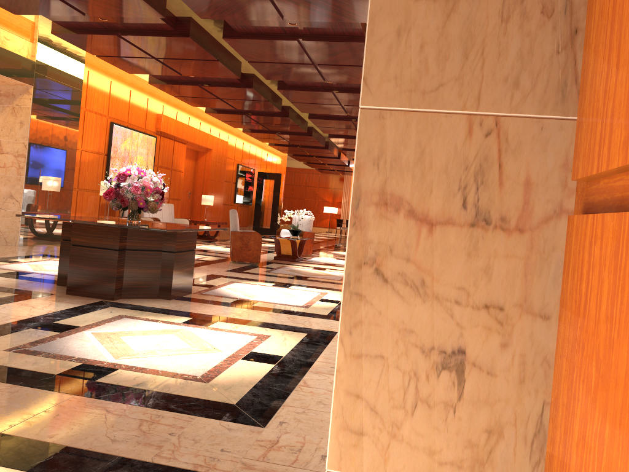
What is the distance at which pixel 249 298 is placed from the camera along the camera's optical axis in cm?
614

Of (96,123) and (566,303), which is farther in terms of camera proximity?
(96,123)

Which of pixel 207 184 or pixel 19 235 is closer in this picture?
pixel 19 235

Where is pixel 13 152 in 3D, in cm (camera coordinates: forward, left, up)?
(932, 516, 106)

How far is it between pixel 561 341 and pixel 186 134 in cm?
1503

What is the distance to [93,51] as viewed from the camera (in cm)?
871

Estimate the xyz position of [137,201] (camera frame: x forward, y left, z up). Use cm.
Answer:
(580, 189, 13)

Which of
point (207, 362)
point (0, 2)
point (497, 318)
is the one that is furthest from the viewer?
point (0, 2)

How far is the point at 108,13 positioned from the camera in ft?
22.4

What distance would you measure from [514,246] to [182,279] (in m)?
5.28

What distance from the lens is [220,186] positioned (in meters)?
17.9

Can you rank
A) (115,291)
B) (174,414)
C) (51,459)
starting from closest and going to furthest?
(51,459) → (174,414) → (115,291)

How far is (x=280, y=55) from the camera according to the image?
7.98m

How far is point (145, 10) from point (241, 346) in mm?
4586

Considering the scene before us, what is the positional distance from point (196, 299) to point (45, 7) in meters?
4.23

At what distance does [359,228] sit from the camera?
0.89 m

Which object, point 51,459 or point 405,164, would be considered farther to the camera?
point 51,459

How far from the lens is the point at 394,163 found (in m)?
0.88

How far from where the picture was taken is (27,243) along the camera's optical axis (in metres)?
9.49

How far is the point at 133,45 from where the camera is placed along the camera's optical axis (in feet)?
26.9

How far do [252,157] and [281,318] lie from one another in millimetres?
16681

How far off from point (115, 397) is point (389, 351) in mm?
2293

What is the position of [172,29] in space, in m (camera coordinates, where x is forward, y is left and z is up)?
(7.53, 1.97, 2.56)
